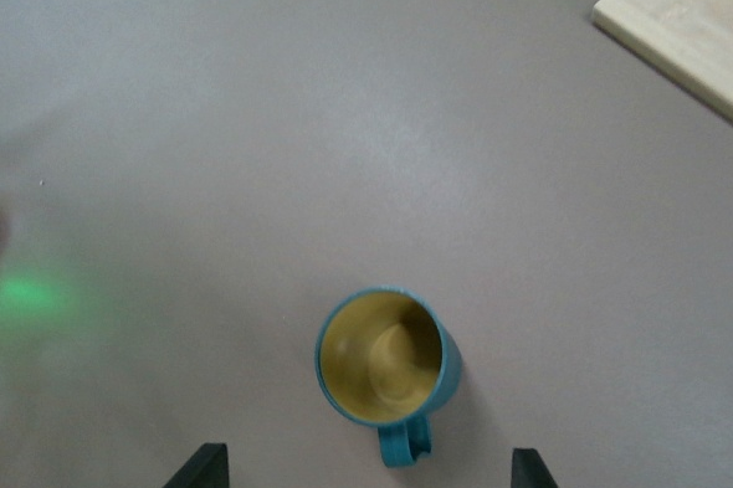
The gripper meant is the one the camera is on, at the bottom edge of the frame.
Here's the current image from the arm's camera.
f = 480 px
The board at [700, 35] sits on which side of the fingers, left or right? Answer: right
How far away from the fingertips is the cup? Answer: 0.215 meters
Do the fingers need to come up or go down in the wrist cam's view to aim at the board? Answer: up
